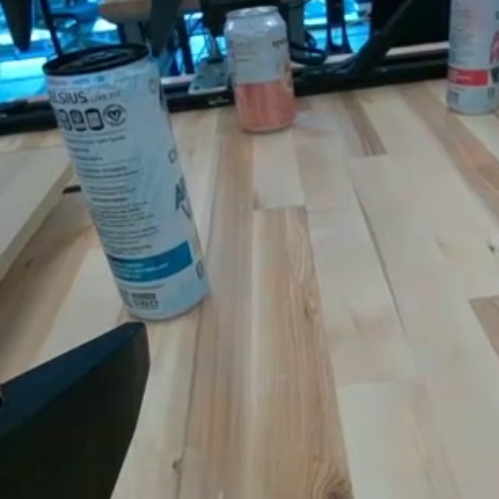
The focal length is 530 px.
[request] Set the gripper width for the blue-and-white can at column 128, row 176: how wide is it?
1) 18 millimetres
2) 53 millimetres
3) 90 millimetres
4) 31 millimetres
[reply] 2
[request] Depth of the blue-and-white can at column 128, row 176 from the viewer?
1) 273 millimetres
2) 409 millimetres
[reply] 1
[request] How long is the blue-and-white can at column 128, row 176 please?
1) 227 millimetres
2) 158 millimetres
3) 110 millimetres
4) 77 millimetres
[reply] 2
